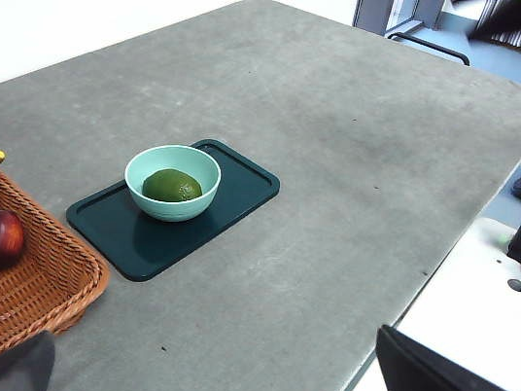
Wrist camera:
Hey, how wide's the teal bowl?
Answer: 11.8 centimeters
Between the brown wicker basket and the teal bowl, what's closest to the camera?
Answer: the brown wicker basket
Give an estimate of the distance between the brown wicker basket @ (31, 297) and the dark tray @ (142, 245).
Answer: 13.8 centimeters
